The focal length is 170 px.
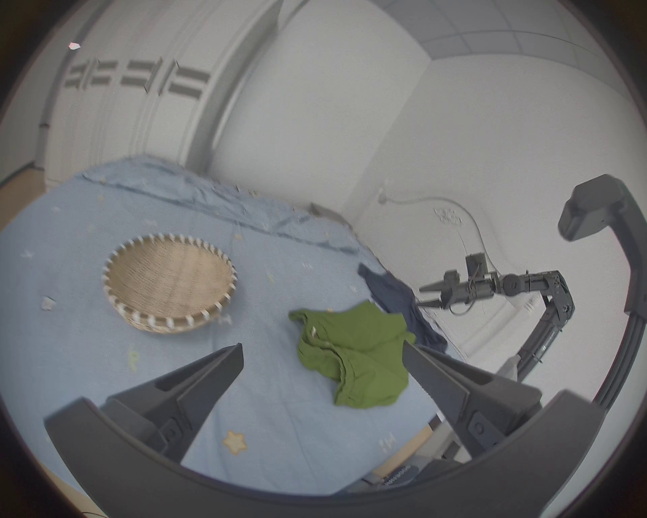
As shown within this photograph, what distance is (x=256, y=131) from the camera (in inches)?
51.94

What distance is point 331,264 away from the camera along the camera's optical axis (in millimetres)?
850

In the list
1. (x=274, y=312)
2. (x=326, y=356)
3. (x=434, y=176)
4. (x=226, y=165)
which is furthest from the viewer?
(x=226, y=165)

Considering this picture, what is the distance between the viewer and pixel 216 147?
1260 millimetres

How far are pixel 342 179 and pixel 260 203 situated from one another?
1.30m

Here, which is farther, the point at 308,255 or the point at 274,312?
the point at 308,255

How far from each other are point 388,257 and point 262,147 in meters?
1.50

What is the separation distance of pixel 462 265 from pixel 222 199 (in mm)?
1300

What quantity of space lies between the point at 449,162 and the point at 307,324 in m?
1.40

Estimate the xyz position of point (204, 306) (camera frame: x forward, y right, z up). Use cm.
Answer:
(32.6, -25.6, -10.0)

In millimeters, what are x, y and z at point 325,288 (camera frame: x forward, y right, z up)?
(648, 6, -108)

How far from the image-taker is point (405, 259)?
1.18 m

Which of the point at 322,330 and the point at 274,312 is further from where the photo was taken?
the point at 274,312

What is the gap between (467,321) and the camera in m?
0.75

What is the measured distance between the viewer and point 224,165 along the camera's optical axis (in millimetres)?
1387

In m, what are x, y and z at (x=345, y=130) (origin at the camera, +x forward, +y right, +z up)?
(1.570, 0.228, 1.355)

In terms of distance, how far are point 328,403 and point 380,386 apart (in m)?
0.12

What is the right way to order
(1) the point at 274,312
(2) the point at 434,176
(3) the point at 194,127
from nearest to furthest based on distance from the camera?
(1) the point at 274,312 < (3) the point at 194,127 < (2) the point at 434,176

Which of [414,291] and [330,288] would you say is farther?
[414,291]

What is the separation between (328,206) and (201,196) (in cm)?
153.7

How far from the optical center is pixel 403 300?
3.042ft

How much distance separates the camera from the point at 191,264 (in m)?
0.39

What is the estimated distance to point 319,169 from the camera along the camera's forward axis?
5.726 feet
